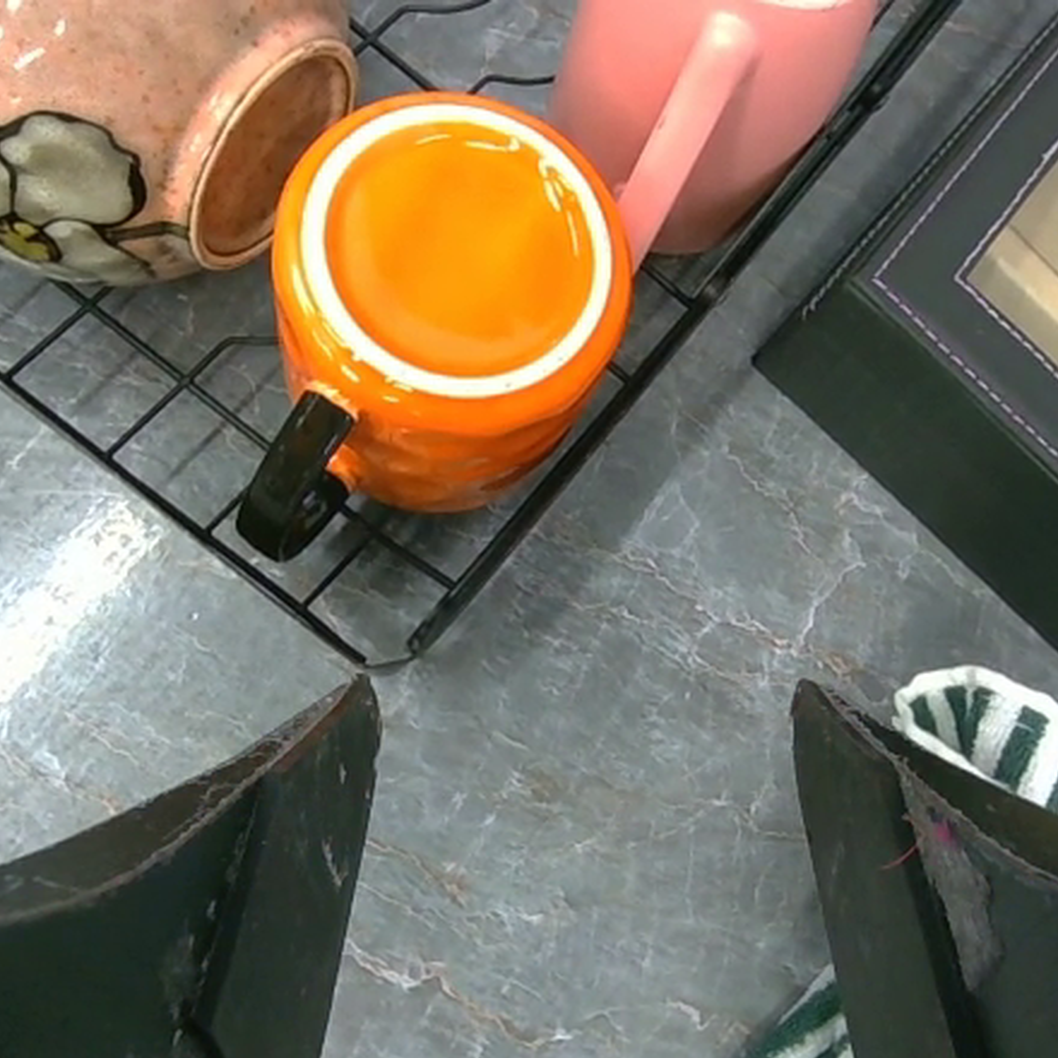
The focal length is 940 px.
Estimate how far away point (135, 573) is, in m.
0.291
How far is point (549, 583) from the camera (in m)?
0.319
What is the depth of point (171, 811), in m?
0.095
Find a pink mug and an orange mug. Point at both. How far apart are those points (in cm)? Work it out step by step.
Pink mug: at (688, 97), depth: about 22.9 cm
Orange mug: at (453, 265), depth: about 21.5 cm
Difference in the image plane: about 7.2 cm
Depth difference = 22.9 - 21.5 = 1.4 cm
Distance = sqrt(difference in the image plane^2 + depth difference^2) = sqrt(7.2^2 + 1.4^2) = 7.3 cm
